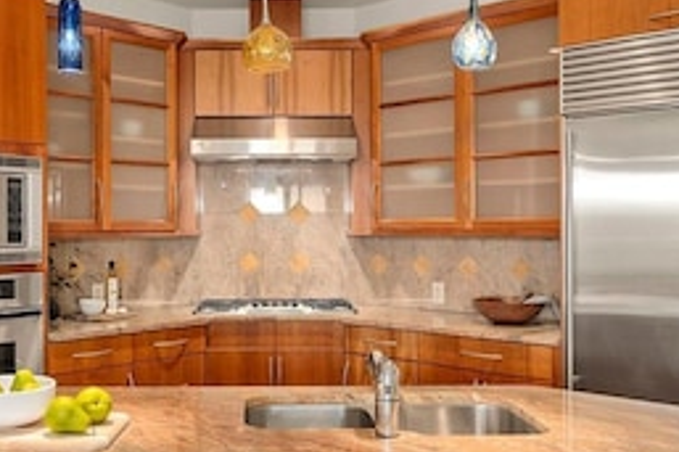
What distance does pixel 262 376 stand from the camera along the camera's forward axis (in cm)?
447

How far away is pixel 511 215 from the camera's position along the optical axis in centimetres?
428

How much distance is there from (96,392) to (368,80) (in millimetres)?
3147

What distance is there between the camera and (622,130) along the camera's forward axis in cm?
352

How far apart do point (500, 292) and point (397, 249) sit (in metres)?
0.64

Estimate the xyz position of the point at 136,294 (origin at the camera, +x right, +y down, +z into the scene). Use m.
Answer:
(-1.12, 0.38, 4.86)

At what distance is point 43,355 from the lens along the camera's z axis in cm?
370

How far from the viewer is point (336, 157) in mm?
4700

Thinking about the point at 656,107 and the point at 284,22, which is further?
the point at 284,22

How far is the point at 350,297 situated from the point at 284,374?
0.80 m

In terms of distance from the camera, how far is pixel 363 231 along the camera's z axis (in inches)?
190

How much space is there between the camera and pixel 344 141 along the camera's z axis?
4689mm

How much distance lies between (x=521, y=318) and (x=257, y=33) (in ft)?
7.39

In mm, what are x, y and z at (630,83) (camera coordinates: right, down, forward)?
(1076, -531, 3490)

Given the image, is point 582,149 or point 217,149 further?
point 217,149

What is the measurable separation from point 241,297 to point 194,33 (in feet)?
5.03

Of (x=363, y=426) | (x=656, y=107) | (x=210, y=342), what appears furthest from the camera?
(x=210, y=342)

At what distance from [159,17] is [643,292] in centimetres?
296

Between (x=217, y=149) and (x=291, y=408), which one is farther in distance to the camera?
(x=217, y=149)

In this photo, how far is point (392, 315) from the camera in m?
4.54

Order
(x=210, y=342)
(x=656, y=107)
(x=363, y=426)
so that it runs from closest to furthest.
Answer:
(x=363, y=426)
(x=656, y=107)
(x=210, y=342)

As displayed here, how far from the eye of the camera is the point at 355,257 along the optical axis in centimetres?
512

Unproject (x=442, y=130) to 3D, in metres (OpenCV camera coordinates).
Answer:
(0.50, -0.47, 4.54)
